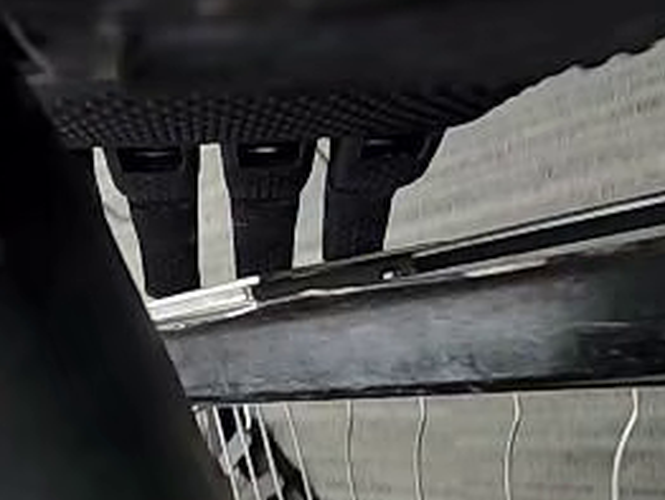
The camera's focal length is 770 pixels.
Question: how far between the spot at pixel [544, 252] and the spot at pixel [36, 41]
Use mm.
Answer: roughly 82mm

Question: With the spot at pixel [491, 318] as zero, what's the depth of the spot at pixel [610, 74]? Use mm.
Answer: roughly 587mm

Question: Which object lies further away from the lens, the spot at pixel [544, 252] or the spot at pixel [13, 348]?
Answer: the spot at pixel [544, 252]

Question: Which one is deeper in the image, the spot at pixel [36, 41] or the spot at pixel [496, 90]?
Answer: the spot at pixel [496, 90]

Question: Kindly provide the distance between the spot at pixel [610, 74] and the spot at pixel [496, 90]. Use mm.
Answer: roughly 676mm

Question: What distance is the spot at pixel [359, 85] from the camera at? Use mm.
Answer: roughly 69mm

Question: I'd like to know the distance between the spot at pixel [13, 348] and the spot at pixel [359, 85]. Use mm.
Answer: roughly 36mm

